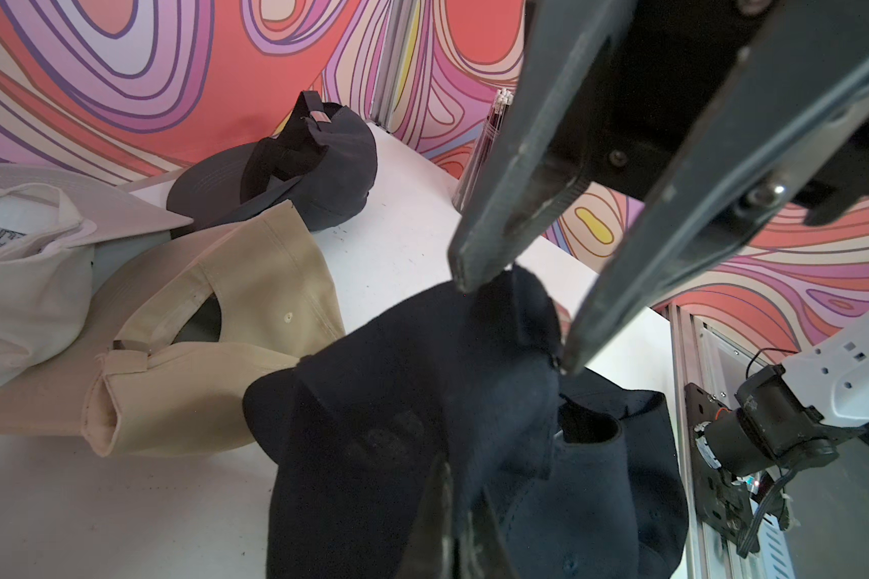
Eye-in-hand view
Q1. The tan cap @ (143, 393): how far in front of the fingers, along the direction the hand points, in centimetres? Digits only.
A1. 7.0

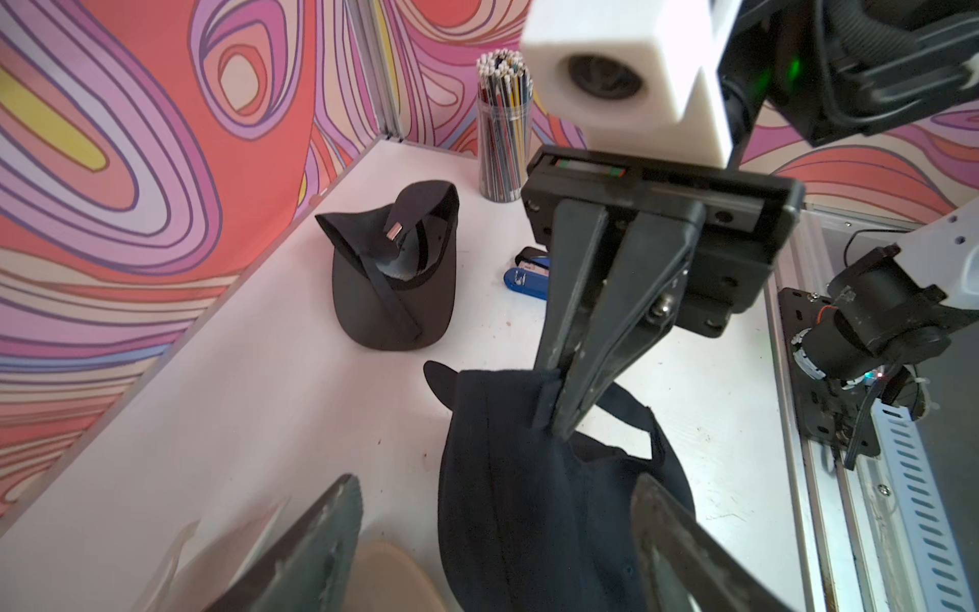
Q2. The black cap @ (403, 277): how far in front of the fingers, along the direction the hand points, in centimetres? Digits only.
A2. 39.7

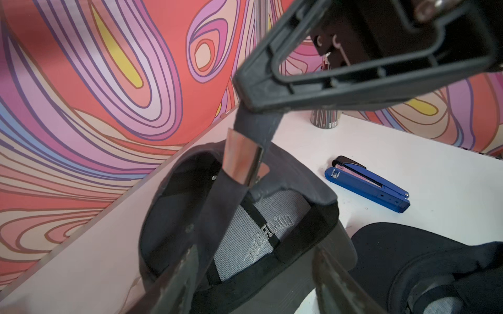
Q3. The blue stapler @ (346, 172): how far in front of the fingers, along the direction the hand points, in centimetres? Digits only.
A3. 25.9

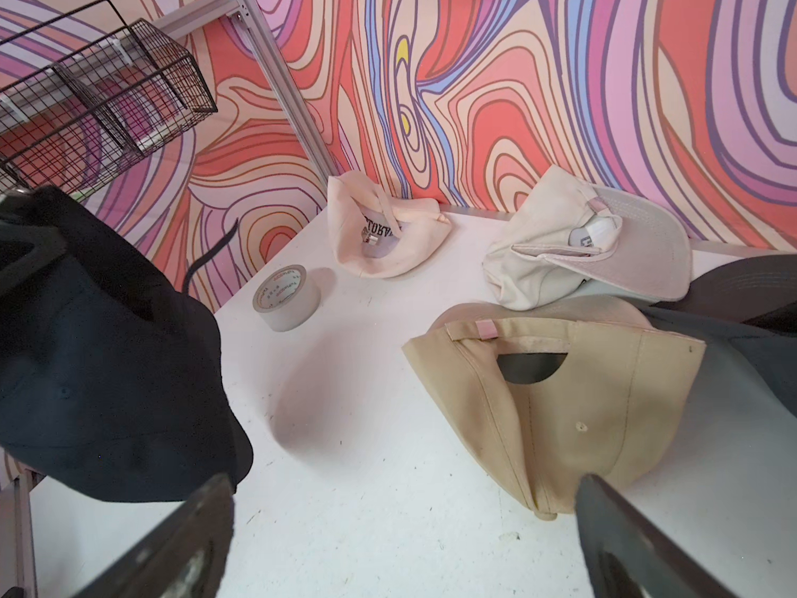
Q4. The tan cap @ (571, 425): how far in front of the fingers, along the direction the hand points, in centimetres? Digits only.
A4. 15.4

